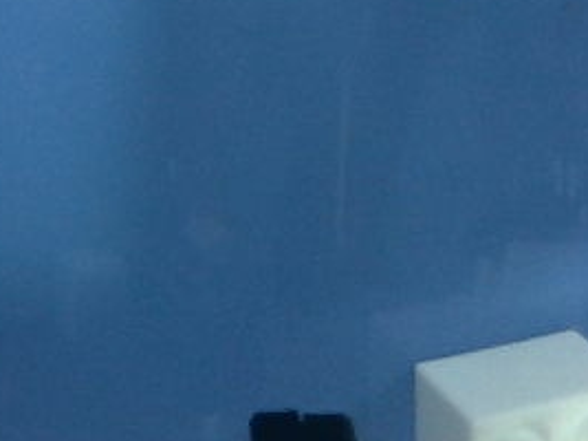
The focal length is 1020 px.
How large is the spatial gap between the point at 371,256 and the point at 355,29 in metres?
0.039

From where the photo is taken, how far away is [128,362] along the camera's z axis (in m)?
0.165

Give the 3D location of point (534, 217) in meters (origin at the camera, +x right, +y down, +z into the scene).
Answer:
(0.042, -0.001, 0.183)

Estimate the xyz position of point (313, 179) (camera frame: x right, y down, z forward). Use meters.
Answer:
(0.003, -0.007, 0.165)

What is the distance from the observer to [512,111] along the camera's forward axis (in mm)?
174

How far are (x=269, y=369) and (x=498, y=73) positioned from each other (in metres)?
0.062

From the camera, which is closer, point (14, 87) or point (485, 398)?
point (14, 87)

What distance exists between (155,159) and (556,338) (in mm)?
84

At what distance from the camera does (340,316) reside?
0.176 metres

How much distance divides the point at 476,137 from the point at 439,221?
16 mm

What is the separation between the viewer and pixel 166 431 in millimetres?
171

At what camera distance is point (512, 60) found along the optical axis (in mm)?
170

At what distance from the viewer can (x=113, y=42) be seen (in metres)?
0.145

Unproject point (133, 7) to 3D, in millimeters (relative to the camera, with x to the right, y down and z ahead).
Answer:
(-23, -31, 145)

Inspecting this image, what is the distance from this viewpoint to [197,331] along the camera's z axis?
0.548 ft

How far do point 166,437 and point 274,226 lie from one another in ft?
0.130

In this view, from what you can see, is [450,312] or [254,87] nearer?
[254,87]

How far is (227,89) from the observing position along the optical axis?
0.506 feet

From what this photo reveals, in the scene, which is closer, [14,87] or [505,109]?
[14,87]

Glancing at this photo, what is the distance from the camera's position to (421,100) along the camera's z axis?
16.7 cm

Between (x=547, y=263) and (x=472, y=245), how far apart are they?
0.016m
